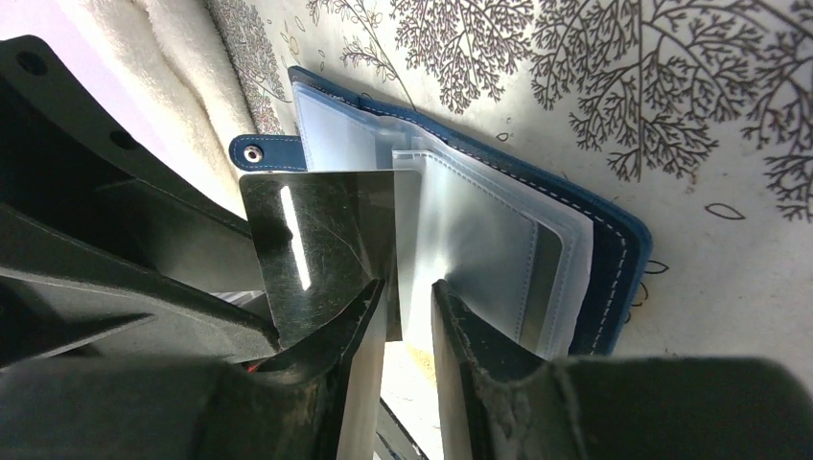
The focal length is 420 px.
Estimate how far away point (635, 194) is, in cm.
8.3
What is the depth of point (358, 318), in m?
0.101
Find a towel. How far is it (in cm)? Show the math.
Position in the image: (156, 40)
Endpoints: (144, 112), (227, 59)
Size in pixels = √((227 − 144)² + (112 − 59)²) = 98 px
Real size ≈ 6.2 cm
Distance from the camera = focal length × real size / size in pixels = 420 × 6.2 / 98 = 26.6 cm
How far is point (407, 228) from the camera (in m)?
0.137
